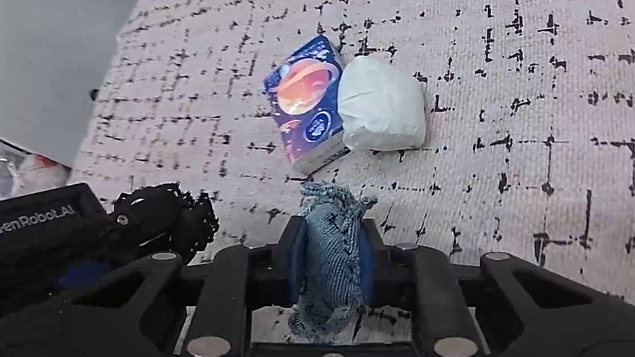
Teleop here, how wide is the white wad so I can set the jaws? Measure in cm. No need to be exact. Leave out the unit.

4

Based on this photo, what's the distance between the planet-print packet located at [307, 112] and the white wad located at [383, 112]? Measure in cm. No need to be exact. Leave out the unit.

6

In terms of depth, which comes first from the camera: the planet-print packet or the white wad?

white wad

